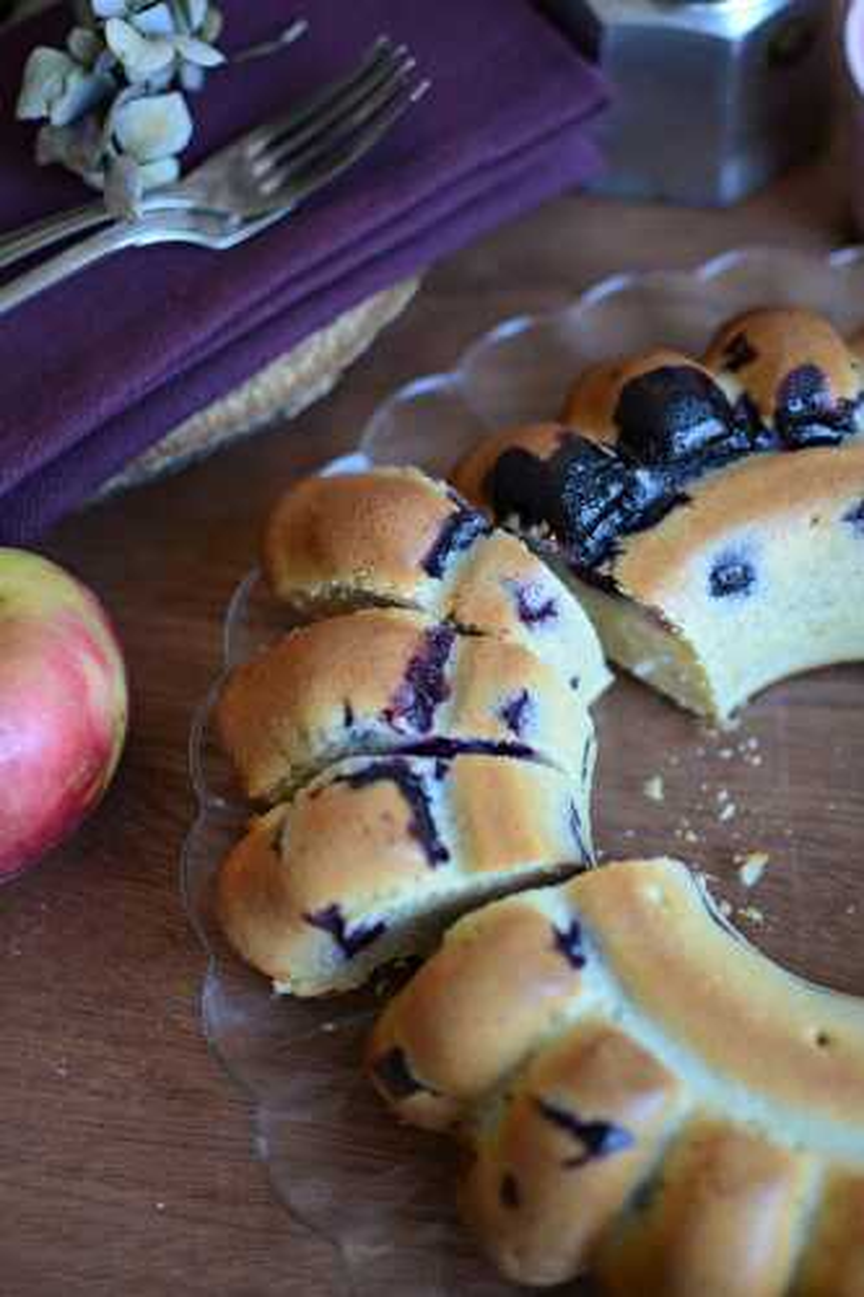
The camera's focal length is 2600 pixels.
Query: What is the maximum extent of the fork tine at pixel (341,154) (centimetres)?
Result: 4.9 cm end to end.
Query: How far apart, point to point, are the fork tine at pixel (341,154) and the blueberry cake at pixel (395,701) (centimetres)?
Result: About 15.9 cm apart.
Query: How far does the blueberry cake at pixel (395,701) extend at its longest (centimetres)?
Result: It measures roughly 8.1 cm.
